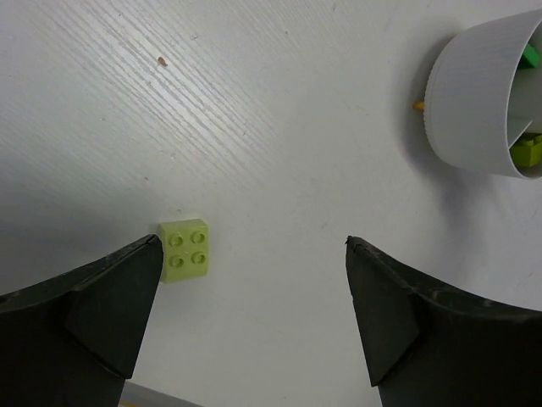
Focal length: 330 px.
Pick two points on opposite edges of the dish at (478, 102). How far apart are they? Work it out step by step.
Real size ≈ 14.0 cm
Edges: (482, 24), (482, 172)
Apparent size = 172 − 24 = 148 px
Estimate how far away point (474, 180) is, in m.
0.436
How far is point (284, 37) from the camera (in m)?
0.261
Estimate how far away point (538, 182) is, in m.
0.529
